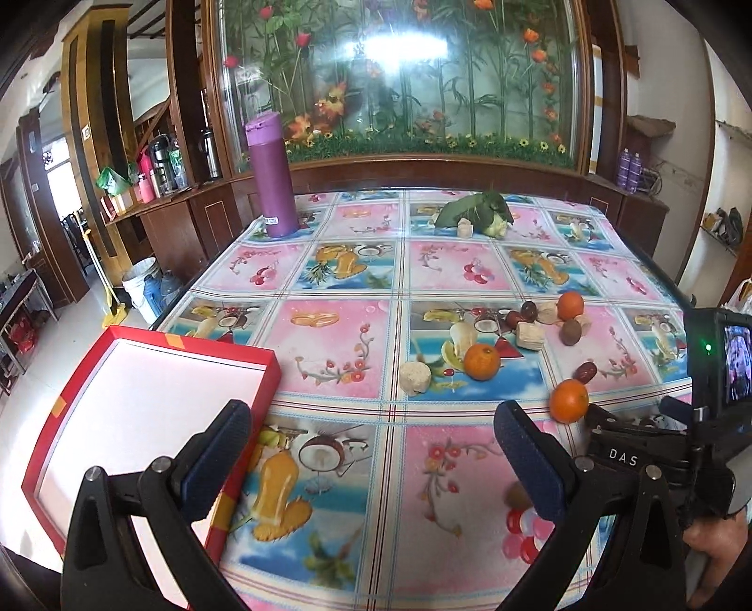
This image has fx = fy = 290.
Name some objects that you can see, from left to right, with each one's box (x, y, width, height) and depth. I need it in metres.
white bucket: [122, 257, 40, 68], 1.341 m
pink bottle: [138, 174, 18, 30], 1.166 m
silver thermos: [201, 128, 20, 52], 1.161 m
purple thermos bottle: [245, 111, 54, 127], 0.401 m
beige tofu cube: [398, 361, 33, 36], 0.219 m
green leafy vegetable: [435, 191, 78, 41], 0.416 m
orange fruit: [463, 343, 38, 38], 0.217 m
dark red date: [506, 311, 20, 19], 0.266 m
beige tofu cube: [516, 321, 28, 30], 0.236 m
beige tofu cube: [537, 302, 22, 23], 0.264 m
orange fruit: [548, 379, 41, 45], 0.173 m
orange fruit: [557, 291, 27, 30], 0.257 m
dark red date: [572, 361, 26, 23], 0.203 m

